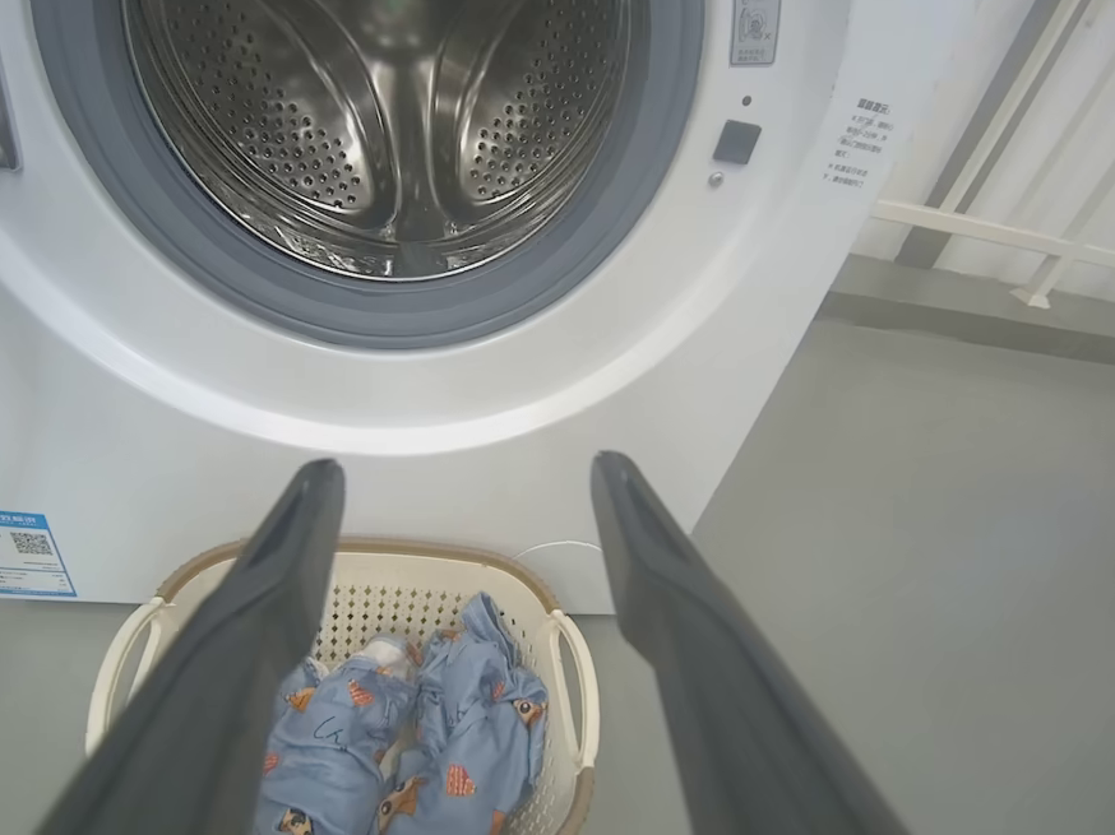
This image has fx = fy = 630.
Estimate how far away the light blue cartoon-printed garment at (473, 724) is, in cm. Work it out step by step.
Real span ≈ 9.2 cm
Opposite edges: (416, 708), (542, 745)
Span in pixels = sqrt((542 - 416)^2 + (745 - 708)^2) = 131 px
Depth = focal length * real span / span in pixels = 630 * 9.2 / 131 = 44.2 cm
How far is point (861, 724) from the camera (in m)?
0.578
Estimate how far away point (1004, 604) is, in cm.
74.1
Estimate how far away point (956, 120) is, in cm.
122.0
